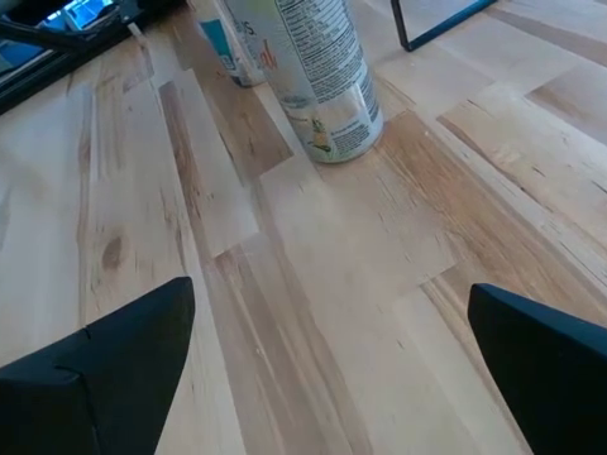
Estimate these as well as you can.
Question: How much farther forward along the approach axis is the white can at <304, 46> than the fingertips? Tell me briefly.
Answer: 5.1 inches from the fingertips.

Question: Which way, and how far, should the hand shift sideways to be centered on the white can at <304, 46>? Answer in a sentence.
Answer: My estimate is 0.4 inches left.

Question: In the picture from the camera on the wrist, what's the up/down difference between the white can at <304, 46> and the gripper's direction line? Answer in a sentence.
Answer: Go 2.7 inches up.

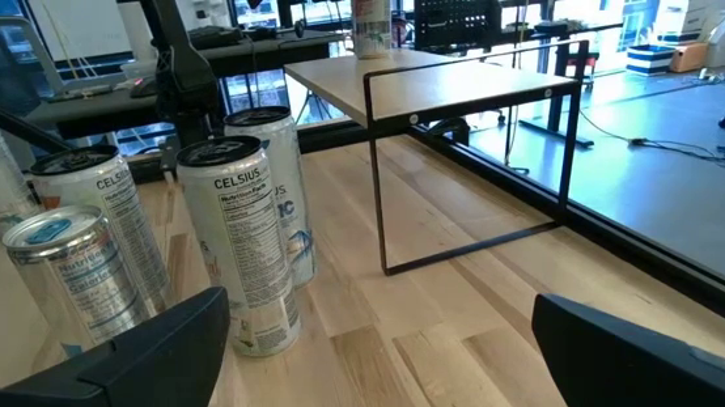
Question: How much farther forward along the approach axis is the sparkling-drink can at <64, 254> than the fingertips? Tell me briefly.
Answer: 4.6 inches from the fingertips.

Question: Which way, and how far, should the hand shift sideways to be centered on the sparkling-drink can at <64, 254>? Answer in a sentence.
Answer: My estimate is 6.6 inches left.

